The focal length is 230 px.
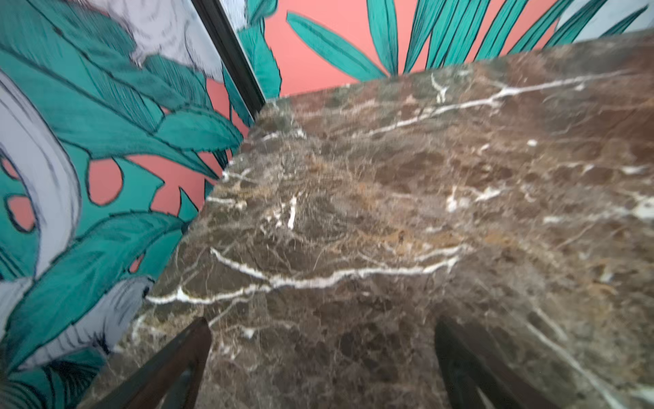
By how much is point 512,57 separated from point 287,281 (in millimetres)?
383

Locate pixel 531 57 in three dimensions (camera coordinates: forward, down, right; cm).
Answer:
(28.9, -16.5, 26.7)

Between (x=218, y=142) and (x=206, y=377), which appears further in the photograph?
(x=218, y=142)

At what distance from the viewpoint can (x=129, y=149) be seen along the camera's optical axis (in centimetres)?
27.1

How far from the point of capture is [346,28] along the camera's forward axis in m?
0.361

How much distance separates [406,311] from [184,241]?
0.242 metres

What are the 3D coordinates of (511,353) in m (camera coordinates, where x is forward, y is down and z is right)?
(0.129, 0.083, 0.108)

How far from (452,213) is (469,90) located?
18.1 cm

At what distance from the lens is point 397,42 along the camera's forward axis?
35.9 cm

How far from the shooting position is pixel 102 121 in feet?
0.808

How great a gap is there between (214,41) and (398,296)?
0.454 m

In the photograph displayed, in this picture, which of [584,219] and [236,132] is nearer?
[584,219]

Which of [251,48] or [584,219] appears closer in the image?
[584,219]

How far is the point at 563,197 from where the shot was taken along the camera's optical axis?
0.568 ft

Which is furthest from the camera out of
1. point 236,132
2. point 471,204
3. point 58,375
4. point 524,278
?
point 236,132

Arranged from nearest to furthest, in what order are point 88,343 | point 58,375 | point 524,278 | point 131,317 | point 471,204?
1. point 524,278
2. point 471,204
3. point 58,375
4. point 88,343
5. point 131,317

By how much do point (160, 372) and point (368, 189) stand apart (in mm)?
200

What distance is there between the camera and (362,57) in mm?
384

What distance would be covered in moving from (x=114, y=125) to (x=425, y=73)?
0.405 meters

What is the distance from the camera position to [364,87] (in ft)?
1.190

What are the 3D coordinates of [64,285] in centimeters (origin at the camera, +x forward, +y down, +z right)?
(21.8, 7.9, -24.4)

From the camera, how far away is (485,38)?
0.332 m

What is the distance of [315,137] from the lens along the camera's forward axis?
31.7cm
